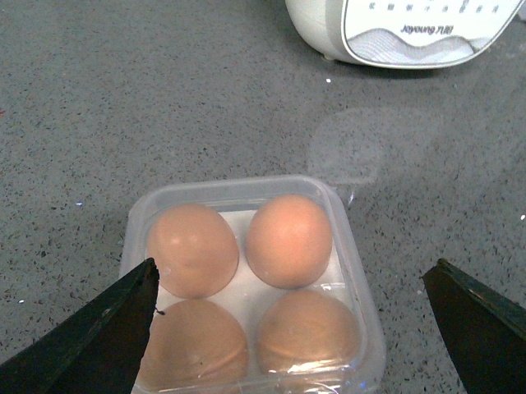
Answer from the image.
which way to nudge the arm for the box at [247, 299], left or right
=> left
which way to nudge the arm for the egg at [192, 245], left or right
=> left
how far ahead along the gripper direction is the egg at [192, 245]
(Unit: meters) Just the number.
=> 0.029
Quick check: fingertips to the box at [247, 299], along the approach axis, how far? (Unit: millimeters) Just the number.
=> 27
